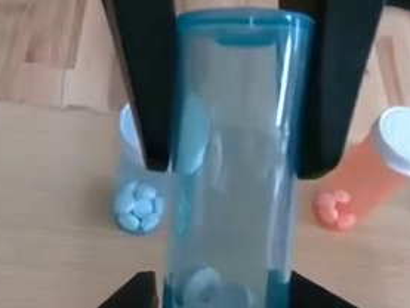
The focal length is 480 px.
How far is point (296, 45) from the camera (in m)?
0.08
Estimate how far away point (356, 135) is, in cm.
45.4
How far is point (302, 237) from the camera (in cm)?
21.7
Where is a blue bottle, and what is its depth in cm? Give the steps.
Position in the image: (230, 180)
Edges: (171, 202), (296, 207)
Span in the image = sqrt((296 - 171)^2 + (207 - 202)^2) = 125 px
Physical span: about 2.2 cm
Distance from the camera = focal length * physical span / span in the image = 480 * 2.2 / 125 = 8.4 cm
